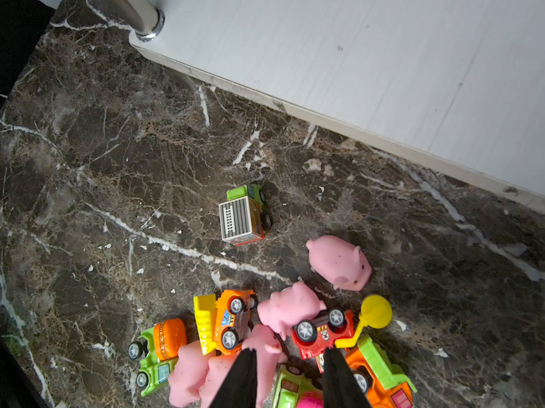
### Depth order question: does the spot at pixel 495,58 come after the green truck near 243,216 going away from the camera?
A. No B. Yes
A

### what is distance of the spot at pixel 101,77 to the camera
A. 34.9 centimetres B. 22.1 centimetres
A

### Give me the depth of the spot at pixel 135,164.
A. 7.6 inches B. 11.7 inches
B

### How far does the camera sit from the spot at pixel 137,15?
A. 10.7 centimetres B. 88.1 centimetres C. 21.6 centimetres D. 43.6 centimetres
C

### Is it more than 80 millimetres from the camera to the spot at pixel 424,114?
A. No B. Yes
B

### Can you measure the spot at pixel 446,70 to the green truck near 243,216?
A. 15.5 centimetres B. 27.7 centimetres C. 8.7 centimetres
A

